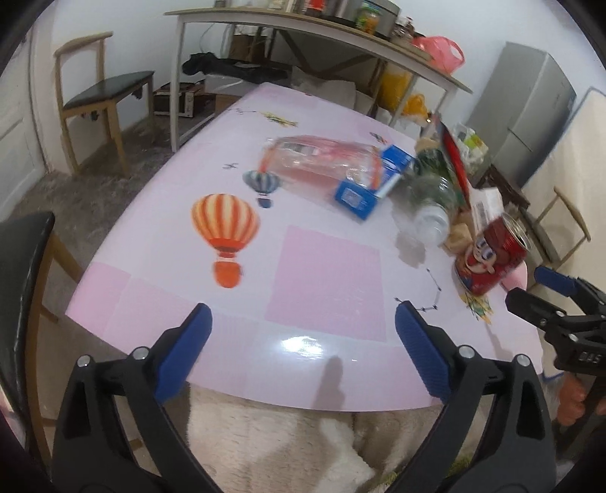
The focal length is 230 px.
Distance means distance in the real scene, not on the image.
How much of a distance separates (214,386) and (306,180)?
236 mm

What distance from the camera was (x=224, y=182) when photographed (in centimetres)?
23.1

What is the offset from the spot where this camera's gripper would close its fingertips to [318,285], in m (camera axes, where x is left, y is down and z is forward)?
(-0.012, 0.000, 0.054)

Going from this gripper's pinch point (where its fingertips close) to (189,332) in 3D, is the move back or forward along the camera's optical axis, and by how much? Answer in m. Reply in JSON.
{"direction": "back", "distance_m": 0.044}

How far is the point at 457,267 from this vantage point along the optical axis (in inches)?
9.71

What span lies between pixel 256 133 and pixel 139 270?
266mm

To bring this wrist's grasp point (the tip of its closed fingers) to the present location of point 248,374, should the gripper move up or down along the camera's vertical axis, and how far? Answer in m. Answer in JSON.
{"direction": "down", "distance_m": 0.049}

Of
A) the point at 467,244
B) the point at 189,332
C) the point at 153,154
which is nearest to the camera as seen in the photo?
the point at 189,332

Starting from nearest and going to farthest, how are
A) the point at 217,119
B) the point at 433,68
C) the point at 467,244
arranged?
1. the point at 467,244
2. the point at 217,119
3. the point at 433,68

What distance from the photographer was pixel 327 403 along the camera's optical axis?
0.13 meters

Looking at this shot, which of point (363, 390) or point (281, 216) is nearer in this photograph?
point (363, 390)

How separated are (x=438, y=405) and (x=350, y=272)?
0.15m

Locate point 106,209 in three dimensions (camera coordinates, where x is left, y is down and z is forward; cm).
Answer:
(82.1, -13.7, 69.8)

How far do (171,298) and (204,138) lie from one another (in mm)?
236

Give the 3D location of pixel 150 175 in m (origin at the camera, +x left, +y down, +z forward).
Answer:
(0.720, -0.311, 0.881)

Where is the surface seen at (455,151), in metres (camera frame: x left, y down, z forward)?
(-0.188, -0.114, 0.230)

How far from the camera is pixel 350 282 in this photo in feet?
0.64

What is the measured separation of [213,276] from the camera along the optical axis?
0.536 ft

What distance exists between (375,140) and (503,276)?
1.242ft

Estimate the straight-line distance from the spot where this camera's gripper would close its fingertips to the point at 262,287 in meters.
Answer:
0.05

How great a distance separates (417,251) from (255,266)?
18.3 centimetres

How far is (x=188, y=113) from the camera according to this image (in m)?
1.24

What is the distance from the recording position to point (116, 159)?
0.87 meters

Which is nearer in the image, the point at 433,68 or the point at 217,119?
the point at 217,119

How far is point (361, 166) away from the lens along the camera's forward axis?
248 mm

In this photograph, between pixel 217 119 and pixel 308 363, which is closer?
pixel 308 363

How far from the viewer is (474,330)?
0.19 metres
